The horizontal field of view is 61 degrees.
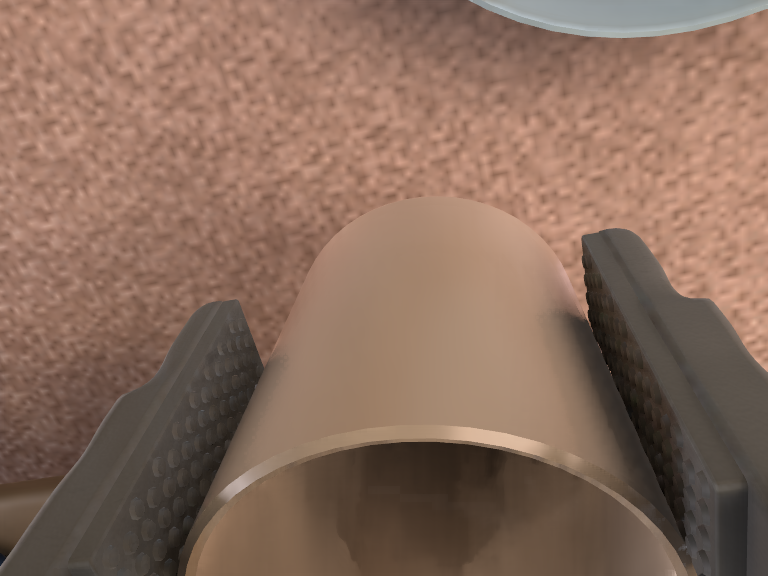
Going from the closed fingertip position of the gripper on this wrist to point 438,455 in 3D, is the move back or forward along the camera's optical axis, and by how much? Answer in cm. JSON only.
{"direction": "forward", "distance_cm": 3.0}

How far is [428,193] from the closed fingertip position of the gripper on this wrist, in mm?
93

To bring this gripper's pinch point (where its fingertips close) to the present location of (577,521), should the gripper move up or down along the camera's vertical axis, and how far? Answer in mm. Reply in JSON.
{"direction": "down", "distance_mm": 46}

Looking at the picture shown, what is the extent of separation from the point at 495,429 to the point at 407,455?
0.102 metres

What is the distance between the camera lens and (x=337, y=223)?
0.239 metres

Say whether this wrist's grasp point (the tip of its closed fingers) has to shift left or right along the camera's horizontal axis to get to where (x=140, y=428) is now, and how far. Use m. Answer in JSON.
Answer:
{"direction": "left", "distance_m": 0.045}

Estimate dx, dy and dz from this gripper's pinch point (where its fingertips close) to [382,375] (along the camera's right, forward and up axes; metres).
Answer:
(-0.007, -0.057, -0.009)

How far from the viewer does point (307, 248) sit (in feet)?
0.801

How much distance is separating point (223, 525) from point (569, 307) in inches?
2.92

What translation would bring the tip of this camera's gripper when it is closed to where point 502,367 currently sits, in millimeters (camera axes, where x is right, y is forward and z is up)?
(10, -55, -8)

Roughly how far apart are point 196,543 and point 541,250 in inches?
3.69

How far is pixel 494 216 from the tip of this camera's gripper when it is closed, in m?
0.027

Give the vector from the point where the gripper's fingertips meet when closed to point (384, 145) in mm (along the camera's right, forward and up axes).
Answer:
(-6, 78, 52)

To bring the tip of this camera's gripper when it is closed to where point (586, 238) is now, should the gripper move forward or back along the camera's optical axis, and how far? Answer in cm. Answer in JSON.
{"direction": "back", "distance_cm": 1.8}

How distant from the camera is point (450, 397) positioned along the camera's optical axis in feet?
0.272

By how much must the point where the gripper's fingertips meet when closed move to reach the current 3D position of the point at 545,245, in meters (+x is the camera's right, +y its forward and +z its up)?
(0.032, 0.007, 0.013)

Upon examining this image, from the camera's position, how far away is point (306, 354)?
0.342 feet

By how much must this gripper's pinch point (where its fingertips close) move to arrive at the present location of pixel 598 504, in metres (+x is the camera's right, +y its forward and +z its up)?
(0.036, -0.017, -0.040)

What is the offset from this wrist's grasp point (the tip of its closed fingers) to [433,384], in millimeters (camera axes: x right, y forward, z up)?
(0, -61, -10)

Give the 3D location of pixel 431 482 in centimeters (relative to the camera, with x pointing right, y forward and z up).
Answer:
(1.2, 16.8, -5.0)
